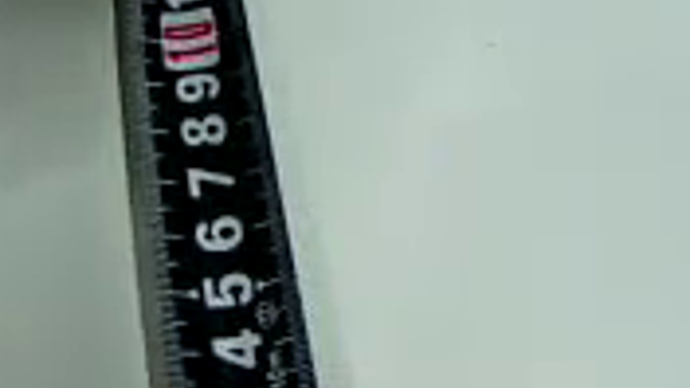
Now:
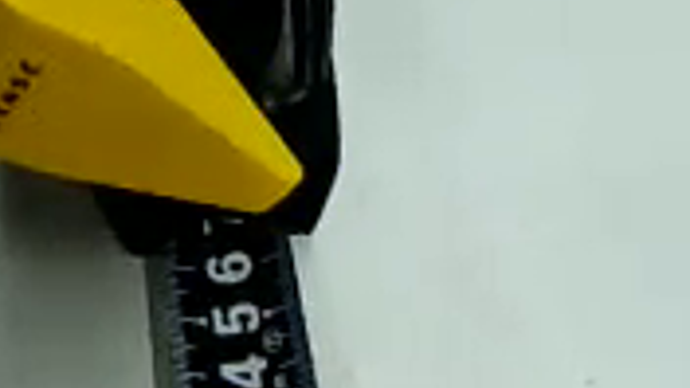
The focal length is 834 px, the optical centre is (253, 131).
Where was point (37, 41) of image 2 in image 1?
out of view
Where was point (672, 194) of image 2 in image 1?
out of view
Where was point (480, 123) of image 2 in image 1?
out of view
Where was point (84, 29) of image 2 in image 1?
out of view
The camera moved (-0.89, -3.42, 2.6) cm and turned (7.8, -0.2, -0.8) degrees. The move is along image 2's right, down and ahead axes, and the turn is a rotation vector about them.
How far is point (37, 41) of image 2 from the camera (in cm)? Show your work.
Match in image 1: out of view, so can't triangulate
Depth by eye ≈ 9.5 cm
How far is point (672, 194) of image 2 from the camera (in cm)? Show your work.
Match in image 1: out of view, so can't triangulate
Depth by eye ≈ 15.7 cm
